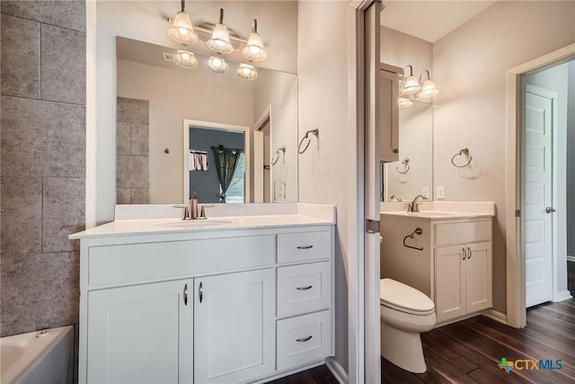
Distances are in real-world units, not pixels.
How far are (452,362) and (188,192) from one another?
195cm

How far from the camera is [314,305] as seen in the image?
125 cm

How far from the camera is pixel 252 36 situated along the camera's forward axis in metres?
1.64

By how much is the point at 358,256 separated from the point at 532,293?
2132mm

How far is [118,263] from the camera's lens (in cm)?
92

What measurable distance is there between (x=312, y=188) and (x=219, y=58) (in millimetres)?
1138

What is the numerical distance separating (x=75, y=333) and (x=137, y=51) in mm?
1643

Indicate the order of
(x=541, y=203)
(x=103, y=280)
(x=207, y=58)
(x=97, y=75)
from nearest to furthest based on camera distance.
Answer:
1. (x=103, y=280)
2. (x=97, y=75)
3. (x=207, y=58)
4. (x=541, y=203)

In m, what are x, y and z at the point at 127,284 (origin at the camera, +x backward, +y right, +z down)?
(-0.93, -0.64, 0.37)

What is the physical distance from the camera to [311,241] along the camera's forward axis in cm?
126

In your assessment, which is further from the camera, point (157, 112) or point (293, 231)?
point (157, 112)

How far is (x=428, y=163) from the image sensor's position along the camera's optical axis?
2.47 metres

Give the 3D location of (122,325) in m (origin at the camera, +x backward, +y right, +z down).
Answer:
(-0.93, -0.66, 0.54)

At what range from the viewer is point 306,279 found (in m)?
1.24

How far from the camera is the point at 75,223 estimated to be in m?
1.24

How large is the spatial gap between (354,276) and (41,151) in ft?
5.58

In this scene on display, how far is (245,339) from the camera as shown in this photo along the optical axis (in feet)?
3.65

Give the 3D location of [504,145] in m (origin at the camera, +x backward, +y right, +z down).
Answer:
(-1.91, 1.78, -0.38)

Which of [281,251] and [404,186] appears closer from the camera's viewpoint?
[281,251]

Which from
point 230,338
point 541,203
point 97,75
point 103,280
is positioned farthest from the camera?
point 541,203

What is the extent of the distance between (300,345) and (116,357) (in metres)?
0.82

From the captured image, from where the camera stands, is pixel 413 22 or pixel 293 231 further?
pixel 413 22

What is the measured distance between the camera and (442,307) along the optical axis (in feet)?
5.54
